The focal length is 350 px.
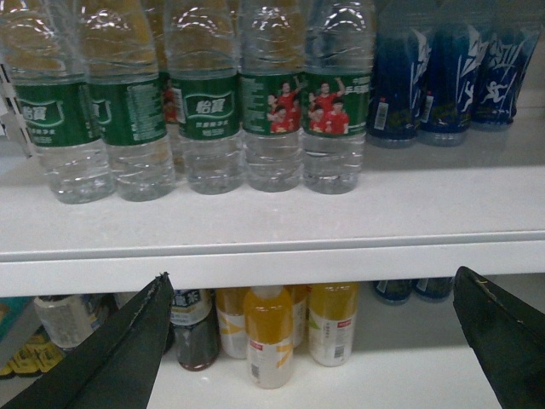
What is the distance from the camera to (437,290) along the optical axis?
60.2cm

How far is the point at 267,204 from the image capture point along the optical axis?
1.101 ft

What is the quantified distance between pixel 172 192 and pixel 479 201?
313 mm

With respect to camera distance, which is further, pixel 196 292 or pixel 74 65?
pixel 196 292

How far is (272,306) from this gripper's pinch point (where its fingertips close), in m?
0.326

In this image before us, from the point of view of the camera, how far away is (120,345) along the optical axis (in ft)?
0.232

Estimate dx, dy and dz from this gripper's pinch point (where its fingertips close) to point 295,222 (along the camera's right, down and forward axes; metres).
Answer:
(0.005, -0.015, 0.206)

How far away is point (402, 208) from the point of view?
0.328 meters

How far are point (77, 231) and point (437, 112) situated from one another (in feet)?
1.472

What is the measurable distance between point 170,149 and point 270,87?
12.2 centimetres

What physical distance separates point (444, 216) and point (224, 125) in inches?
8.68

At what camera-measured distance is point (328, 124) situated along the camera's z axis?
312 millimetres

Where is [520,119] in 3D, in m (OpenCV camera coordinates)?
(0.404, -0.160, 0.568)

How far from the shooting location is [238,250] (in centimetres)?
28.0

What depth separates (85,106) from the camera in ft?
1.007

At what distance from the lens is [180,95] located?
0.305 metres

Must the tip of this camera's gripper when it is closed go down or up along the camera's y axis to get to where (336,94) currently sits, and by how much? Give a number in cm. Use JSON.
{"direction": "up", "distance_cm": 12.8}

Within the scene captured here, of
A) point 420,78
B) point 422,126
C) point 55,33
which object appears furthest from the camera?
point 422,126

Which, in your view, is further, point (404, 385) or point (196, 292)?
point (404, 385)

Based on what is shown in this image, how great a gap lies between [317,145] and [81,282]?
0.236 metres

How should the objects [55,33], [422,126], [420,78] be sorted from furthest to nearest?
[422,126] → [420,78] → [55,33]

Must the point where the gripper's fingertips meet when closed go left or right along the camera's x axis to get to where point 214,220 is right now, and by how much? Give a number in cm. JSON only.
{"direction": "left", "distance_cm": 6.9}

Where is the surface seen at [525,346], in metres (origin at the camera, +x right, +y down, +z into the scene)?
(0.054, 0.029, 0.075)

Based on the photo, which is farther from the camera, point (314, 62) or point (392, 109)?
point (392, 109)

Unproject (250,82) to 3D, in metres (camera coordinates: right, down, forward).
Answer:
(-0.026, -0.118, 0.303)

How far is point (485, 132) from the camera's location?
1.713 feet

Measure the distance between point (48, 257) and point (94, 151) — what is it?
0.108 m
